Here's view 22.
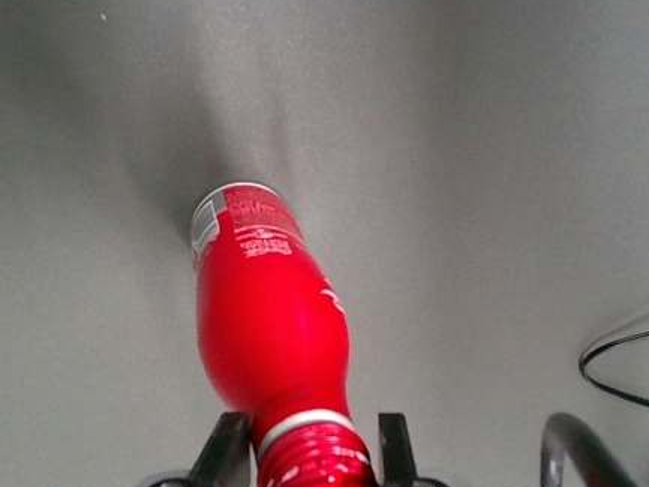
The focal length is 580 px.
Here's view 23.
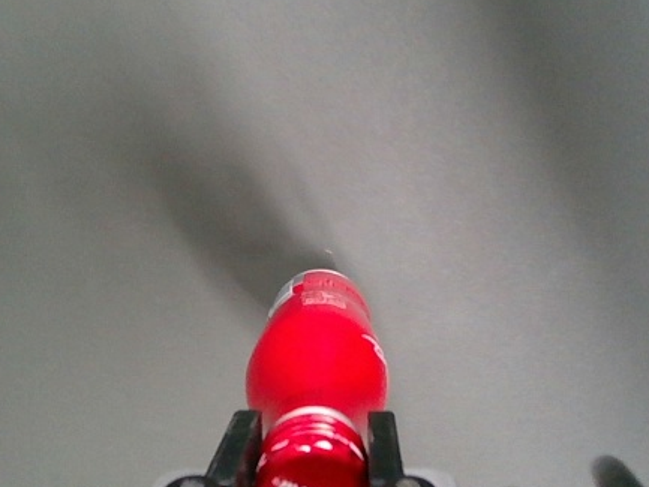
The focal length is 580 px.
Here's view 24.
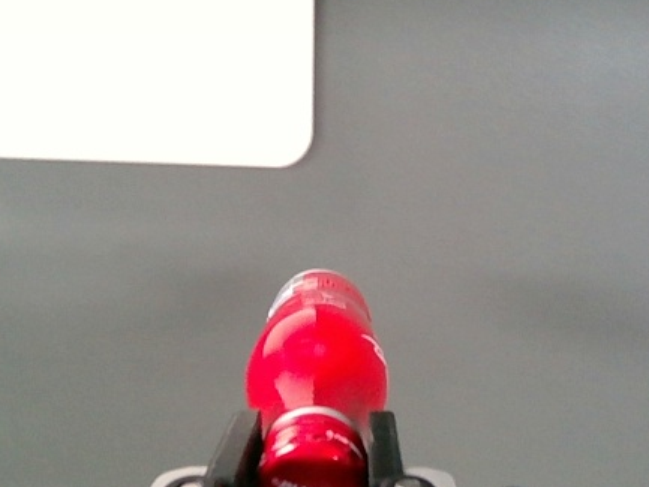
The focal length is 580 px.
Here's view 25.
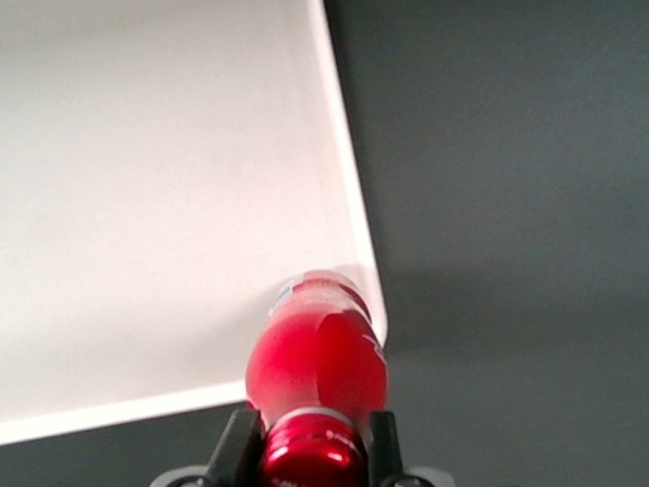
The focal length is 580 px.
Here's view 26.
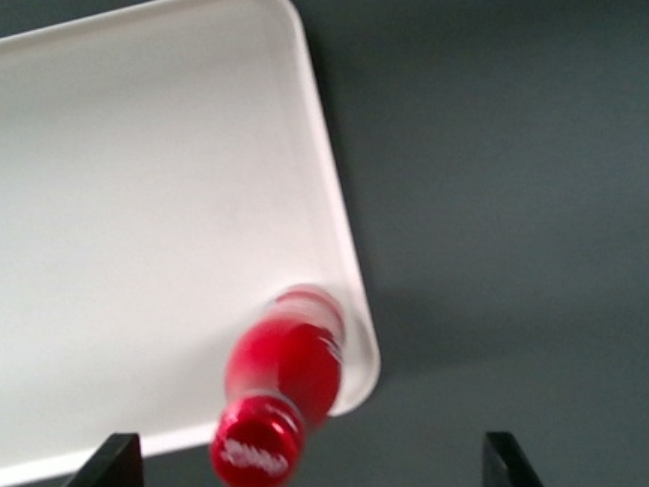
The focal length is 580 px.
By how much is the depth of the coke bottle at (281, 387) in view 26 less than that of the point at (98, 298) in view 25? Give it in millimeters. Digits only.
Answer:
119
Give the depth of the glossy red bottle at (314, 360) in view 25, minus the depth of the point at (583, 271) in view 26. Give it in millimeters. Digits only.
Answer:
-168
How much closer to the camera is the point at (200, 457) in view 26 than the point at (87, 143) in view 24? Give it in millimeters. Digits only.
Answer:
198
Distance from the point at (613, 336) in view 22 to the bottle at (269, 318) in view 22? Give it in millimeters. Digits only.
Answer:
311
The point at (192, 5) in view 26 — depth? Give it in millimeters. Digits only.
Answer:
338
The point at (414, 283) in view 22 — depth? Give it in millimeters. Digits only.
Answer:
339
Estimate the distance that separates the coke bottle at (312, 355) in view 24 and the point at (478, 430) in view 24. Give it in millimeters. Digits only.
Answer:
463
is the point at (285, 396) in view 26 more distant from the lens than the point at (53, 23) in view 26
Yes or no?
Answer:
No
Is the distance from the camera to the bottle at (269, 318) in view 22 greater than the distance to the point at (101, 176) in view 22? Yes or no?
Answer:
No
